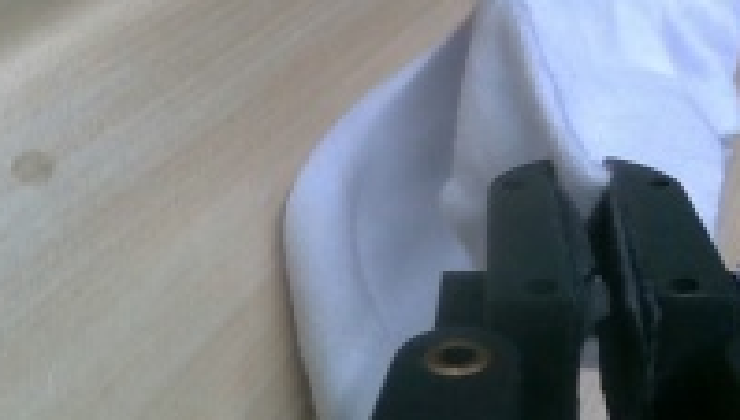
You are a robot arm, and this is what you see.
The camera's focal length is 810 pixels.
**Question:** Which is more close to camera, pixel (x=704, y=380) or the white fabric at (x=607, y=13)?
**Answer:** pixel (x=704, y=380)

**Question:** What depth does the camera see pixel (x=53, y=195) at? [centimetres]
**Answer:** 14.9

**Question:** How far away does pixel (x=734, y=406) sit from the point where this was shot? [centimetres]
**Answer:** 6.5

